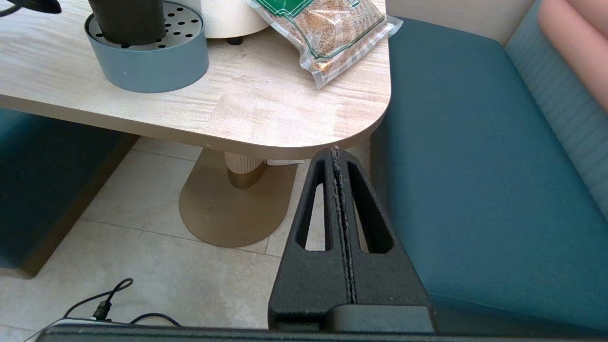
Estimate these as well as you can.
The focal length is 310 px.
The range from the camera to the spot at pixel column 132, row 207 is 1.02 m.
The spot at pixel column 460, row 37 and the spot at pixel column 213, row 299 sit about 1.32 m from each other.
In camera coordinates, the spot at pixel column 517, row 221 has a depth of 0.70 m.
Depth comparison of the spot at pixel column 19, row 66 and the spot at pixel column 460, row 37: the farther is the spot at pixel column 460, row 37.
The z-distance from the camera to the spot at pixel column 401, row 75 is 1.04 m.
